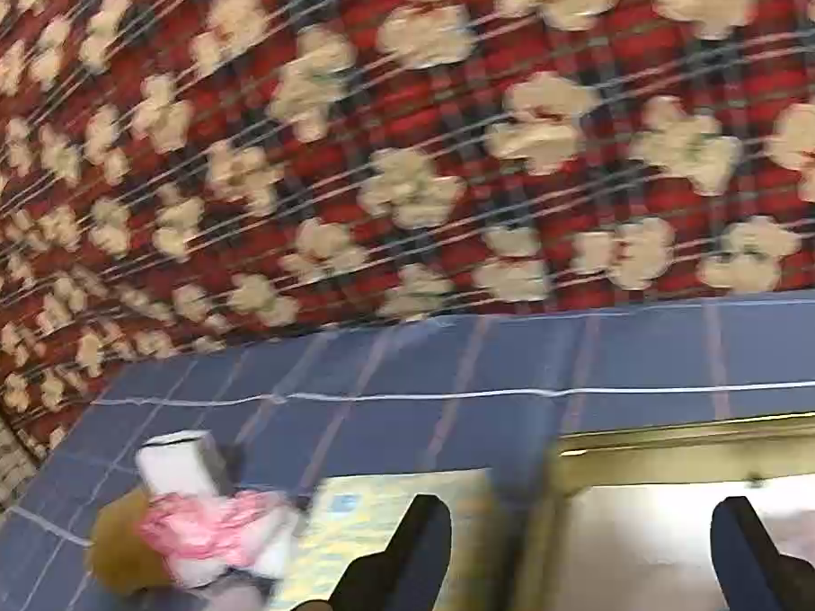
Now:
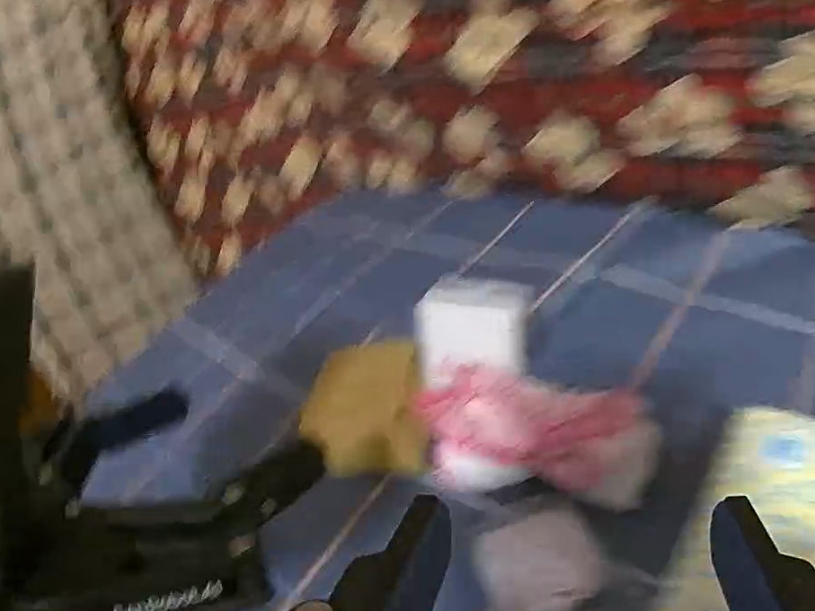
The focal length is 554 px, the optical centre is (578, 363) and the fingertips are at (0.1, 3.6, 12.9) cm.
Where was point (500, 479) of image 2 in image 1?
[209, 573]
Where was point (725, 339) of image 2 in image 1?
[377, 422]
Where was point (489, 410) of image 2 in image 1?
[182, 521]
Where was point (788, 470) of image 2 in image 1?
[342, 519]
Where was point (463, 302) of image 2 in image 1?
[162, 446]
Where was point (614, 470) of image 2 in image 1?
[266, 547]
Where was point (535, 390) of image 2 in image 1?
[214, 499]
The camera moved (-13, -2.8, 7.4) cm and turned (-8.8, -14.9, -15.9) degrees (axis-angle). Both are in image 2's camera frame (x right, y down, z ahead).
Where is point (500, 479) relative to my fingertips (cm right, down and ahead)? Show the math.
Same point in image 1: (209, 573)
Lens distortion: too large to triangulate
Estimated depth ≈ 25.1 cm
Right of the camera ≈ -3.6 cm
Down from the camera ≈ 5.4 cm
From the fingertips = (right, down, depth) − fingertips = (-3.6, 5.4, 25.1) − (0.1, 3.6, 12.9) = (-3.7, 1.8, 12.2) cm
Between the fingers? no
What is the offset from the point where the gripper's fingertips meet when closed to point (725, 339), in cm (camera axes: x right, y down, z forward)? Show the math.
Same point in image 1: (377, 422)
Lens distortion: too large to triangulate
Estimated depth ≈ 32.1 cm
Right of the camera ≈ 8.7 cm
Down from the camera ≈ -1.5 cm
From the fingertips = (right, down, depth) − fingertips = (8.7, -1.5, 32.1) − (0.1, 3.6, 12.9) = (8.6, -5.1, 19.2) cm
Between the fingers? no
